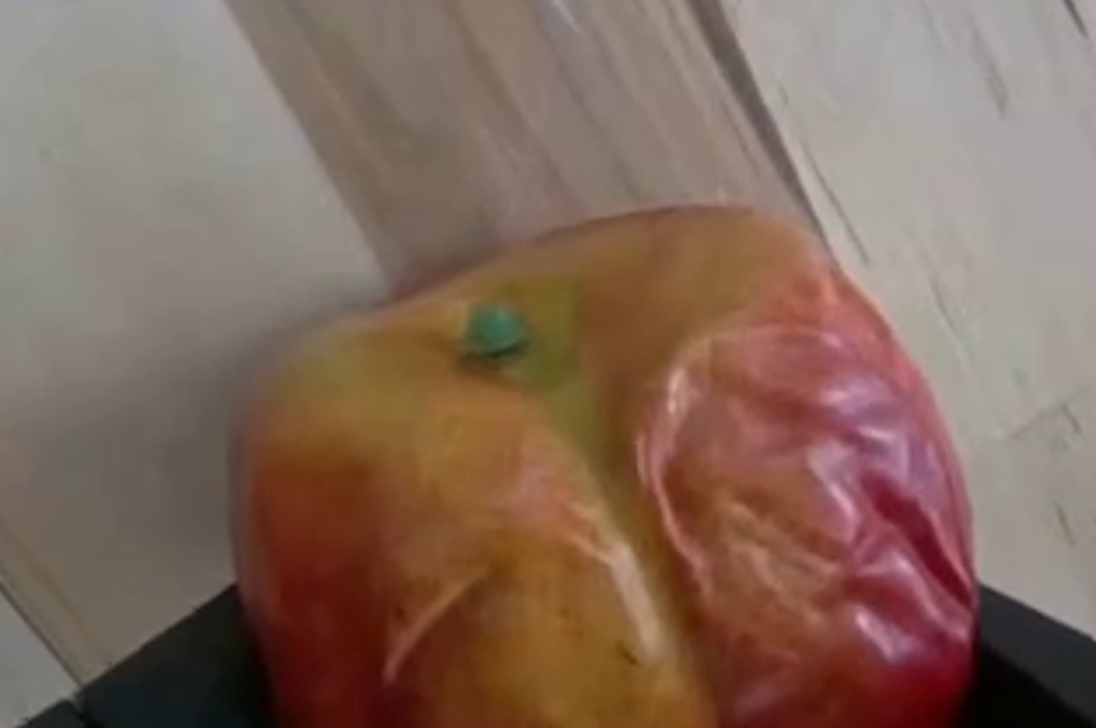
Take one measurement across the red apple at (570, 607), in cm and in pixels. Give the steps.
Physical size ≈ 5.3 cm
Edges: (282, 721), (953, 456)
Size in pixels = sqrt((953 - 282)^2 + (721 - 456)^2) = 721 px
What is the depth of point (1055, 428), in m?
0.146
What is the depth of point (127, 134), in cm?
11.3
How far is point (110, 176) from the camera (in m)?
0.114
